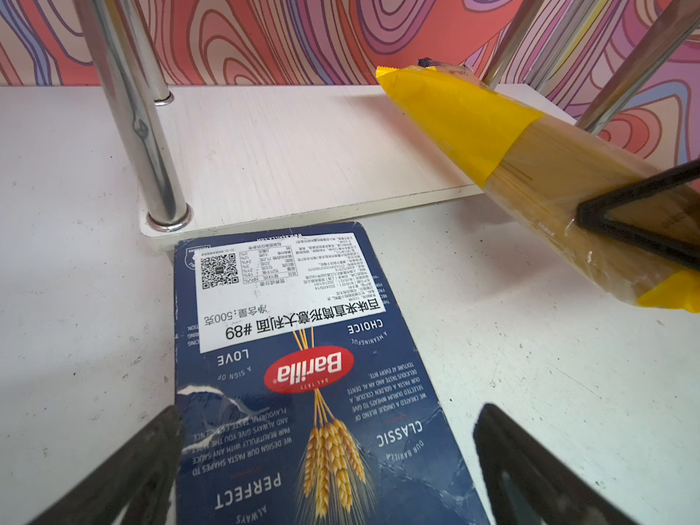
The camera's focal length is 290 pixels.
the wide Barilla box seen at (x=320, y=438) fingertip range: 6.1 centimeters
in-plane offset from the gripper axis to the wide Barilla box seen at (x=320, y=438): left by 0.3 centimeters / down by 5.3 centimeters
